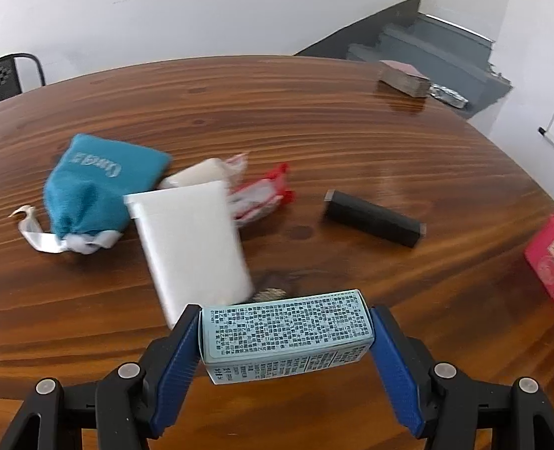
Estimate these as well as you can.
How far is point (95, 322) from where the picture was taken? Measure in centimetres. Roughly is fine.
16
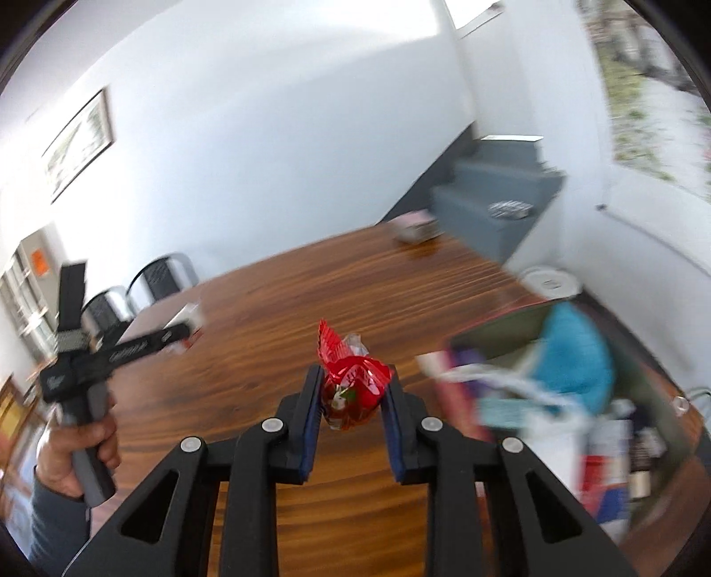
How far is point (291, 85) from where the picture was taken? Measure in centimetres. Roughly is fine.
136
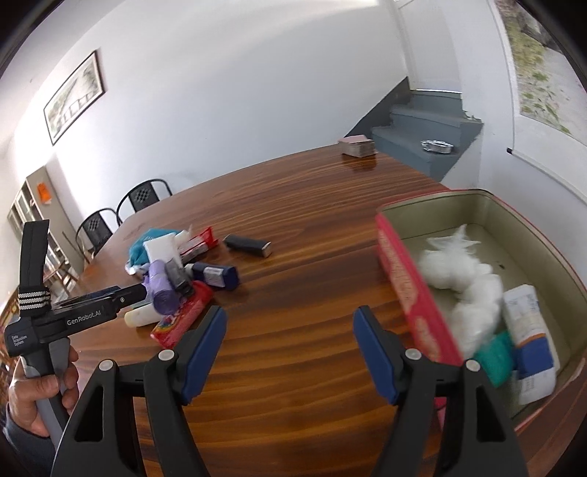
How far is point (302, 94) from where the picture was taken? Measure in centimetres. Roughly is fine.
152
